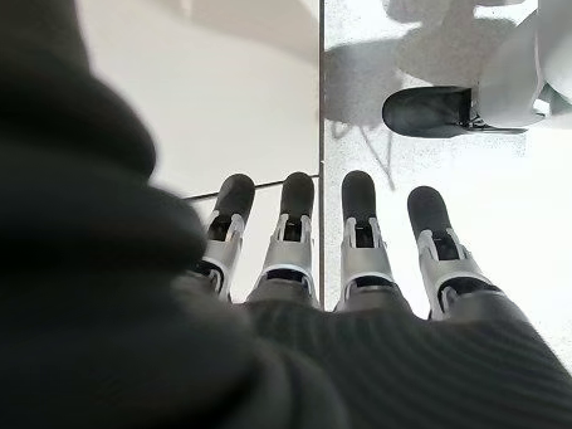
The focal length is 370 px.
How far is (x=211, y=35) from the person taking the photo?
24.1cm

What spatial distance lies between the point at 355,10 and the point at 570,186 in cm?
34.8

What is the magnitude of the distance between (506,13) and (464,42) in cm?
5.4

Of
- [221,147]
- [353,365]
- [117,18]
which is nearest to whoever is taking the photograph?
[353,365]

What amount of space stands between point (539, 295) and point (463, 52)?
0.316m

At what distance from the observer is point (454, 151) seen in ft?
1.539

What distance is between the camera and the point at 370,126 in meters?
0.493

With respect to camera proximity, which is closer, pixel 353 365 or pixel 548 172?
pixel 353 365

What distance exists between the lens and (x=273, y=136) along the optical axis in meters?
0.338

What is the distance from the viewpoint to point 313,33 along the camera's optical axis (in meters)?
0.420

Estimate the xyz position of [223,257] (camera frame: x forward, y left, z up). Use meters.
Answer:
(0.097, 0.016, -0.011)

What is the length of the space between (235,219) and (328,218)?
1.336 ft

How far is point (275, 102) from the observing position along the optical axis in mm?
336

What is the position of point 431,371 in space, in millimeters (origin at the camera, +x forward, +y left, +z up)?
(60, -23, -25)

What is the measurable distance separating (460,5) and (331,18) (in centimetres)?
16.2

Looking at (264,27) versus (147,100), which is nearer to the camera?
(147,100)

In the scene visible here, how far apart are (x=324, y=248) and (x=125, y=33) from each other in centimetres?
38.0

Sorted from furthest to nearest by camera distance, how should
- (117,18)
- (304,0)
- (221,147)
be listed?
(304,0), (221,147), (117,18)

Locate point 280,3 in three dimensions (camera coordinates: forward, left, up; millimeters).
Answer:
(337, 5, 198)

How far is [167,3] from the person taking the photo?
203 mm

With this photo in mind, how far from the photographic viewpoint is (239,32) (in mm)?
274

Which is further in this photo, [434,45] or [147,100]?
[434,45]

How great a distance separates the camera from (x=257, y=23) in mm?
298
